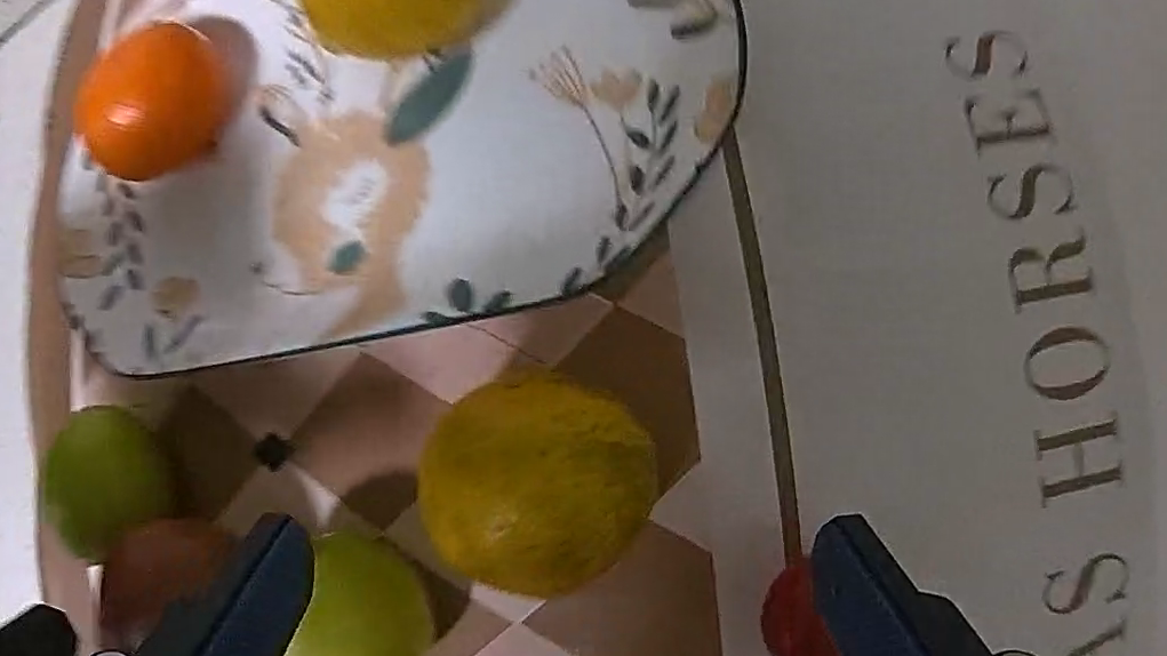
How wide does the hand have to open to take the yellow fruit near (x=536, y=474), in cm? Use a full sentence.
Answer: The yellow fruit near (x=536, y=474) measures 5.4 centimetres across.
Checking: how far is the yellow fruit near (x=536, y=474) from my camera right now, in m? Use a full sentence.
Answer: Along the camera's viewing axis, the yellow fruit near (x=536, y=474) is 0.150 metres out.
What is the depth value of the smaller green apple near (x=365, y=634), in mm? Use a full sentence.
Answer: The z-distance from the camera to the smaller green apple near (x=365, y=634) is 165 millimetres.
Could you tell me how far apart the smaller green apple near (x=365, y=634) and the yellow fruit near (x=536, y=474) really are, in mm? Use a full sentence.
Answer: The smaller green apple near (x=365, y=634) and the yellow fruit near (x=536, y=474) are 67 millimetres apart.
